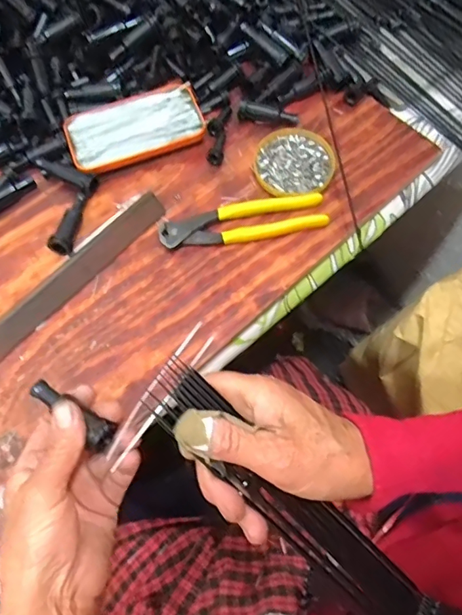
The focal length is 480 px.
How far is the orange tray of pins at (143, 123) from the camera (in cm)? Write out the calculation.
Edges: (69, 150), (199, 108)
Real span across the line of sight ≈ 14.8 cm
Apparent span = sqrt((199 - 69)^2 + (150 - 108)^2) = 137 px
Depth = focal length * real span / apparent span = 480 * 14.8 / 137 = 51.9 cm
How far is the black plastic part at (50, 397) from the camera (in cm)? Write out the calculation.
Edges: (29, 392), (111, 441)
Real span across the line of sight ≈ 6.6 cm
Apparent span = sqrt((111 - 29)^2 + (441 - 392)^2) = 96 px
Depth = focal length * real span / apparent span = 480 * 6.6 / 96 = 33.0 cm
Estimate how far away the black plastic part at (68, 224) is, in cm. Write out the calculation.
Edges: (81, 192), (61, 255)
Real span across the line of sight ≈ 6.7 cm
Apparent span = sqrt((81 - 61)^2 + (255 - 192)^2) = 66 px
Depth = focal length * real span / apparent span = 480 * 6.7 / 66 = 48.7 cm
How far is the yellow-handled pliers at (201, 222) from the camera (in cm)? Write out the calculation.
Edges: (161, 243), (327, 215)
Real span across the line of sight ≈ 16.8 cm
Apparent span = sqrt((327 - 161)^2 + (243 - 215)^2) = 168 px
Depth = focal length * real span / apparent span = 480 * 16.8 / 168 = 48.0 cm
